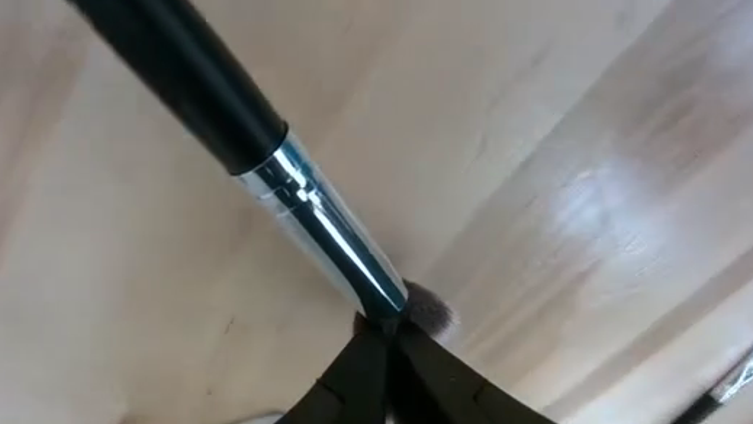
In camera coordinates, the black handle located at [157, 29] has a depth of 6.1 centimetres.
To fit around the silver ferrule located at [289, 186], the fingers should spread 1.1 centimetres.
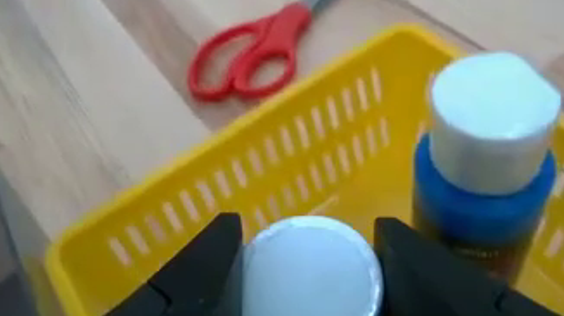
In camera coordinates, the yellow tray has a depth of 22.3 centimetres.
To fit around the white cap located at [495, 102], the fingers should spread 2.5 centimetres.
